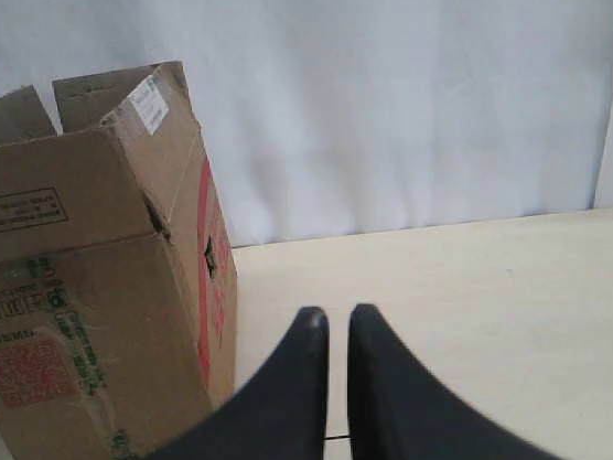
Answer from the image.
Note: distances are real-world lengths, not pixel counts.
straight-line distance point 536,235 to point 346,131: 252 mm
pale table in view: yes
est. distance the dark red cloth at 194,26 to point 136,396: can't see any dark red cloth
